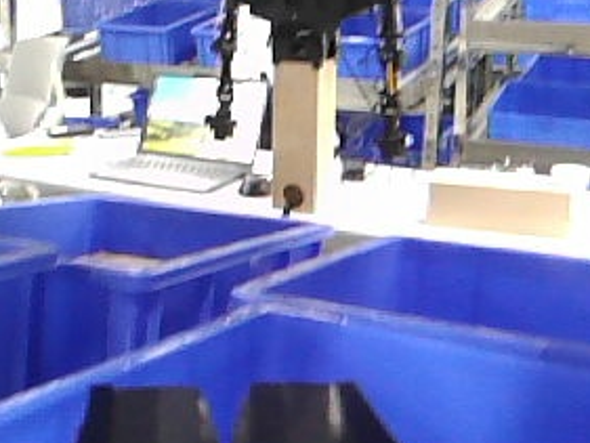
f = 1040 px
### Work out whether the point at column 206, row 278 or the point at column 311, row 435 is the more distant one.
the point at column 206, row 278

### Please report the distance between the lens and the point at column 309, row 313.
67.9 centimetres

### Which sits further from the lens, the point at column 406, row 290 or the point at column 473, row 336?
the point at column 406, row 290

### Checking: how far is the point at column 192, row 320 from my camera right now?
87.9 centimetres

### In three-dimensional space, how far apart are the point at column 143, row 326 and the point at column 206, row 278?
10.1 centimetres

